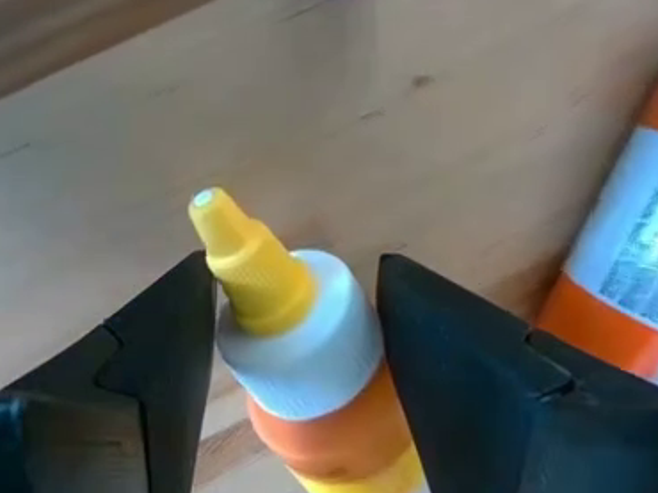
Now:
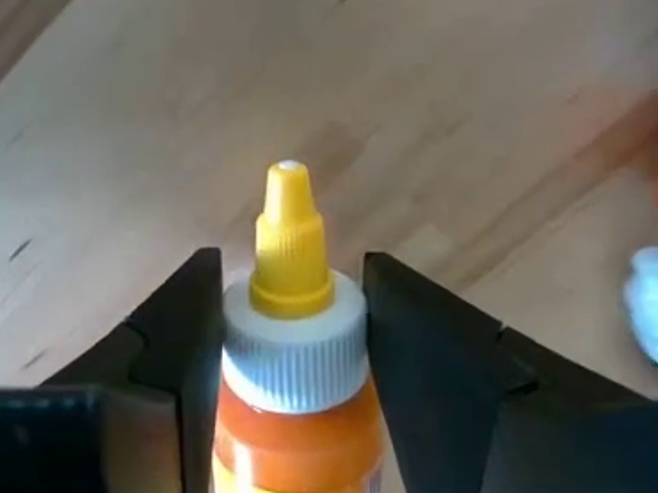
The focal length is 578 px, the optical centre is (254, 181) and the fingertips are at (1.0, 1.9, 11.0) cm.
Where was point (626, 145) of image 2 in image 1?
[516, 293]
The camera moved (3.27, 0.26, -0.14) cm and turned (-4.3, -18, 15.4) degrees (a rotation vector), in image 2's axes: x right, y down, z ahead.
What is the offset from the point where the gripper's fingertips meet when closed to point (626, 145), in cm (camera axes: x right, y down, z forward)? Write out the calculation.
Same point in image 1: (516, 293)
Lens distortion: small
Corrected for the turn = (516, 293) rotated by (4.3, 18, -15.4) degrees = (797, 152)
Parallax in x = 797 - 626 = 171 px
Pixels from centre = 797 - 254 = 543 px
Depth = (focal length * move right - pixels from centre * move ahead) / parallax = (578 * 3.27 - 543 * (-0.14)) / 171 = (1890.06 - (-76.02)) / 171 = 1966.08 / 171 = 11.5 cm
Right of the camera = (x - centre x) * depth / focal length = (626 - 254) * 11.5 / 578 = 7.4 cm
Down from the camera = (y - centre y) * depth / focal length = (145 - 181) * 11.5 / 578 = -0.7 cm
From the fingertips = (right, down, depth) - fingertips = (7.4, -0.7, 11.5) - (1.0, 1.9, 11.0) = (6.4, -2.6, 0.5) cm
If I closed now, would that point be between the fingertips? no
